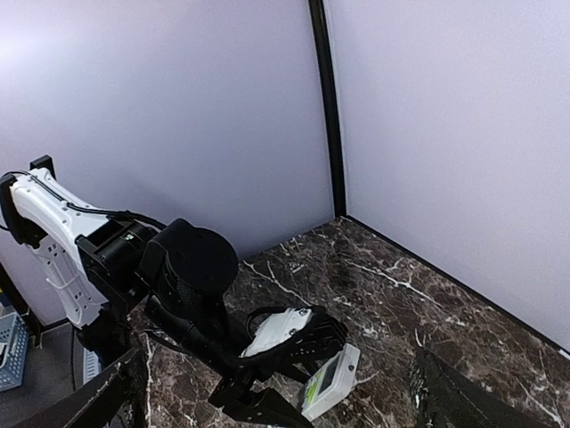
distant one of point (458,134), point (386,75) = point (386,75)
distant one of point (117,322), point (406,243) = point (406,243)
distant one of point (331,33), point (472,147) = point (331,33)
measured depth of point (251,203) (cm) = 85
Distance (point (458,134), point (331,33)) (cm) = 45
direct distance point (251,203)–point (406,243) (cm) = 44
